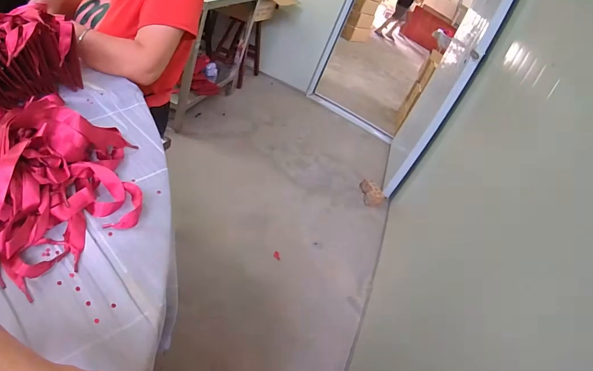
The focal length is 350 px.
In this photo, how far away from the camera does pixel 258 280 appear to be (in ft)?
4.581

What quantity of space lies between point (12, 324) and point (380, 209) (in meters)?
2.005

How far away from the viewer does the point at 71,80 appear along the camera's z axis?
51.4 cm

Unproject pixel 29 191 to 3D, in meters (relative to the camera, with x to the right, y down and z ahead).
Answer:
(-0.292, -0.001, 0.308)

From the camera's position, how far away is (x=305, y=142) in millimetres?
2375

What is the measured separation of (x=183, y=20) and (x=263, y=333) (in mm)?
1048

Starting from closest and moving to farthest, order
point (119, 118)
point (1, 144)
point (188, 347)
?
point (1, 144), point (119, 118), point (188, 347)

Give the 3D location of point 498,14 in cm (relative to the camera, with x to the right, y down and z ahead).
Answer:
(108.9, -91.4, 147.6)

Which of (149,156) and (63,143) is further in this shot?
(149,156)

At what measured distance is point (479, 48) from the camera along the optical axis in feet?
5.113

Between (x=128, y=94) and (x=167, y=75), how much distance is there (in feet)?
0.969

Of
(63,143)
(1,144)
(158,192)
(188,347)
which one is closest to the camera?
(1,144)

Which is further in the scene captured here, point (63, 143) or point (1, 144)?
point (63, 143)

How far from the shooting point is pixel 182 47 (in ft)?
2.632

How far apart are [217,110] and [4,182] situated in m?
2.093

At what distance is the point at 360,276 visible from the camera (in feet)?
5.412

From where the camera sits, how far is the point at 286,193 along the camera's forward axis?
74.78 inches

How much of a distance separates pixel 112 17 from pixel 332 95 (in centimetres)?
261.0

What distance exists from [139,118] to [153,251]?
27.4 cm

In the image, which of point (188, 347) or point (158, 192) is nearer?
point (158, 192)

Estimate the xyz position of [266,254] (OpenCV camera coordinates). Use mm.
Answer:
(-128, 299, 1511)

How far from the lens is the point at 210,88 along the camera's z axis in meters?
2.058

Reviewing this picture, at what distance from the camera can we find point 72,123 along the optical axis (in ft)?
1.251
